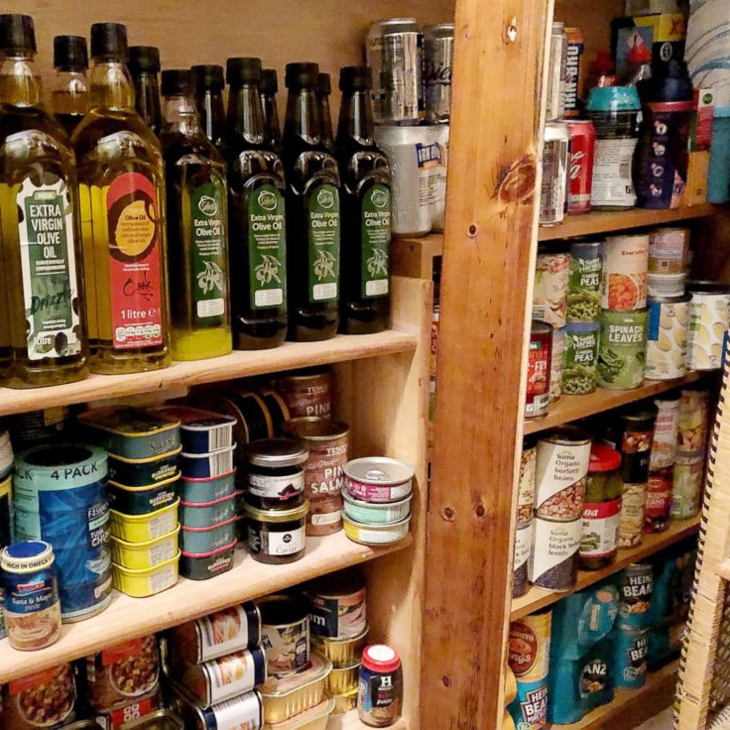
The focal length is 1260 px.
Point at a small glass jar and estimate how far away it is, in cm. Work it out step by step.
Location: (601, 508)
Edges: (596, 569), (606, 445)
Size in the image = √((606 - 596)² + (569 - 445)²) = 124 px
Actual size ≈ 15.8 cm
Distance from the camera = focal length × actual size / size in the image = 1260 × 15.8 / 124 = 160.5 cm
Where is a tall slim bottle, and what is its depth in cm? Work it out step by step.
Location: (29, 224)
Edges: (14, 16), (41, 385)
Size in the image = √((41 - 14)² + (385 - 16)²) = 370 px
Actual size ≈ 31.7 cm
Distance from the camera = focal length × actual size / size in the image = 1260 × 31.7 / 370 = 108.0 cm
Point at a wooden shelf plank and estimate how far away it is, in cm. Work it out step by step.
Location: (614, 567)
Edges: (511, 615), (699, 520)
Size in the image = √((699 - 511)² + (615 - 520)²) = 211 px
Actual size ≈ 27.6 cm
Distance from the camera = focal length × actual size / size in the image = 1260 × 27.6 / 211 = 164.8 cm
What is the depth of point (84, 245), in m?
1.131
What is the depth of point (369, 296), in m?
1.303
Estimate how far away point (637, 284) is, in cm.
159.2
